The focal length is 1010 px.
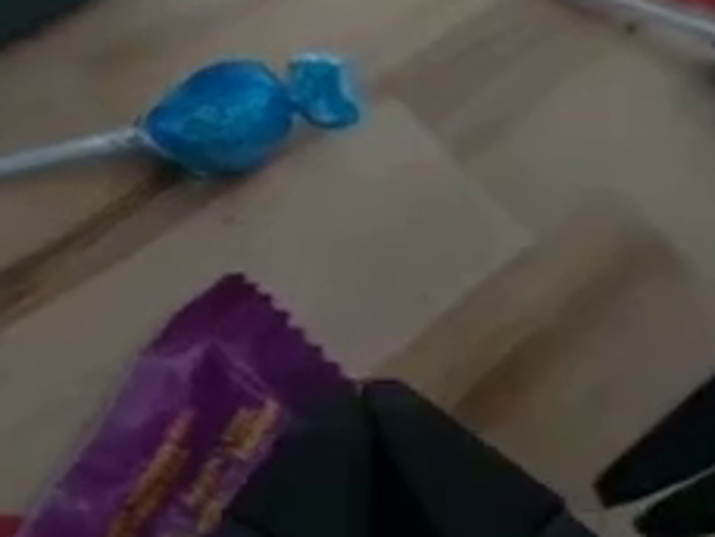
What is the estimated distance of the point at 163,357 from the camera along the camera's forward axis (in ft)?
0.554

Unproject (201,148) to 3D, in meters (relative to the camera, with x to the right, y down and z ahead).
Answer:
(-0.029, -0.022, 0.183)

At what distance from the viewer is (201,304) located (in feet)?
0.583

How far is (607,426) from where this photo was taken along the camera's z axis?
0.640 ft

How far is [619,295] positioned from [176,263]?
0.090 m

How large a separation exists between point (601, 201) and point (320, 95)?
0.219ft

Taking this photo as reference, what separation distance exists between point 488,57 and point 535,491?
16.2 cm

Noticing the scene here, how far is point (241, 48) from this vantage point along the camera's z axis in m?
0.207

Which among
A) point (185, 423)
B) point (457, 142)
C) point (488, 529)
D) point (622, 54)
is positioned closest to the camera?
point (488, 529)

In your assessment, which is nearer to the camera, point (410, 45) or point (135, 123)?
point (135, 123)

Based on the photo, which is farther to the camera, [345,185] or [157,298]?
[345,185]

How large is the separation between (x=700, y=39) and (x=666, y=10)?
12mm

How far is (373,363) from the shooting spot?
0.185 metres

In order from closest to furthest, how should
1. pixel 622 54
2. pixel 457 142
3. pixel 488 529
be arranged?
pixel 488 529 < pixel 457 142 < pixel 622 54

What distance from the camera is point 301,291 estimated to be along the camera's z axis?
0.186 meters

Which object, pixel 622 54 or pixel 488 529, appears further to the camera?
pixel 622 54

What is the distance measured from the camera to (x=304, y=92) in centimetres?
19.1

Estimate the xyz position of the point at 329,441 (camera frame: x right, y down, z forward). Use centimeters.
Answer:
(-0.3, 1.5, 8.9)

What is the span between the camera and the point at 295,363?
0.579 feet

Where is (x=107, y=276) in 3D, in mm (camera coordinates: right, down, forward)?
(-44, 1, 175)

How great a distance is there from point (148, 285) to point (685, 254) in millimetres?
114

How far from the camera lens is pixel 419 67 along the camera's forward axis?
0.220m
